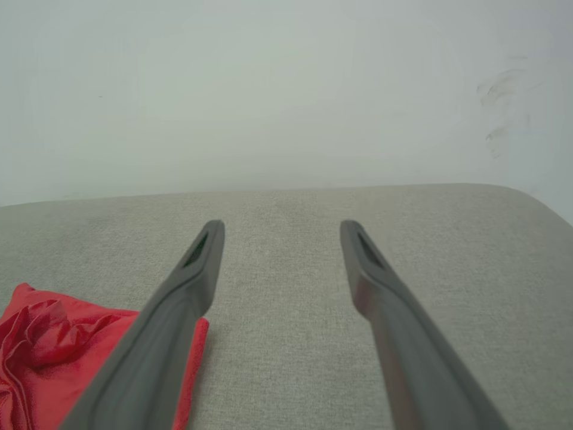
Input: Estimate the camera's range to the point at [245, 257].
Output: 35.2 centimeters
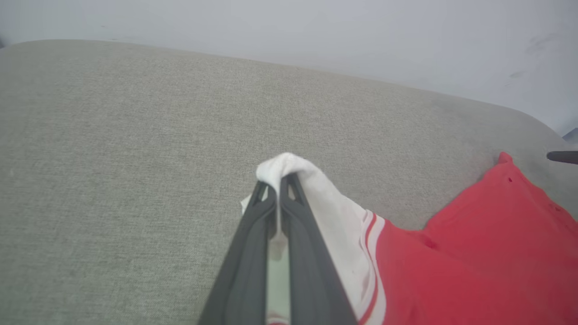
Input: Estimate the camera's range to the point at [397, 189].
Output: 23.2 centimeters
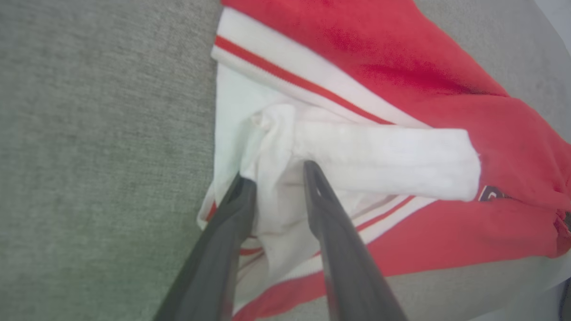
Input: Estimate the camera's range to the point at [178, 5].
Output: 9.9 centimeters
